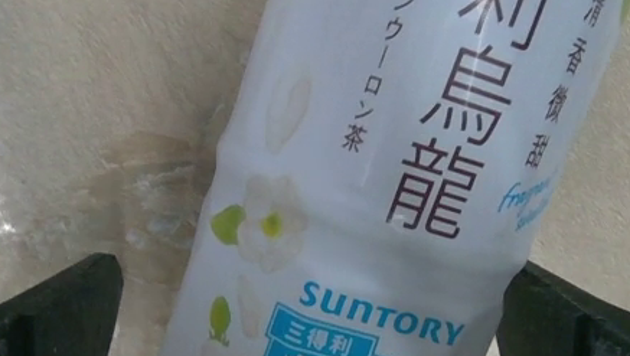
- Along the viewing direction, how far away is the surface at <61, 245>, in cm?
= 15.0
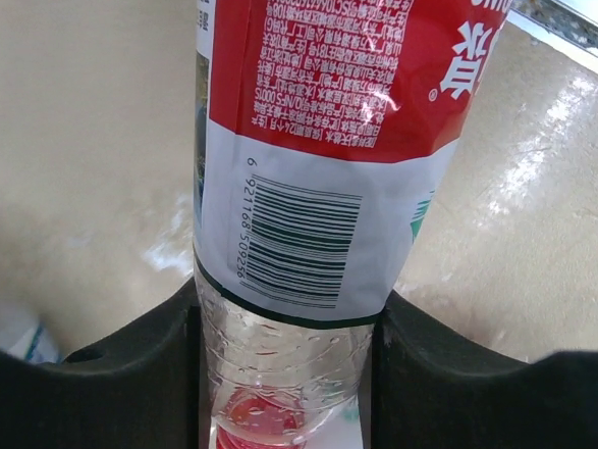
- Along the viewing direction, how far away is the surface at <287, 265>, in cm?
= 8.2
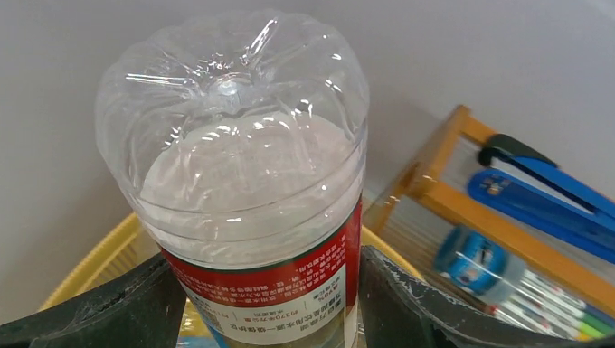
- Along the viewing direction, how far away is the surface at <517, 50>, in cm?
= 37.5
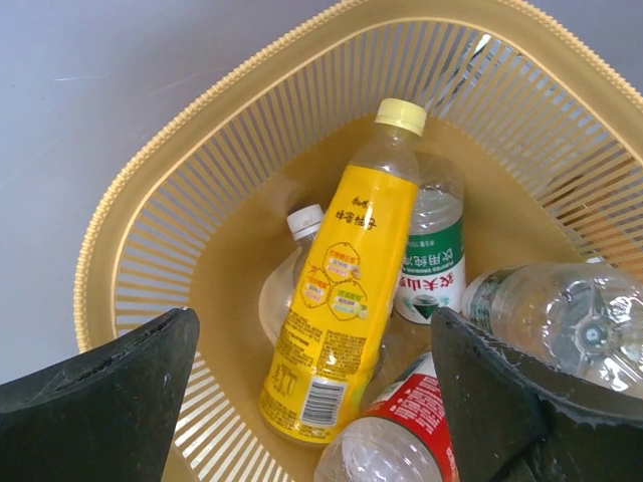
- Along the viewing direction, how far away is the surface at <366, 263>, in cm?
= 25.1
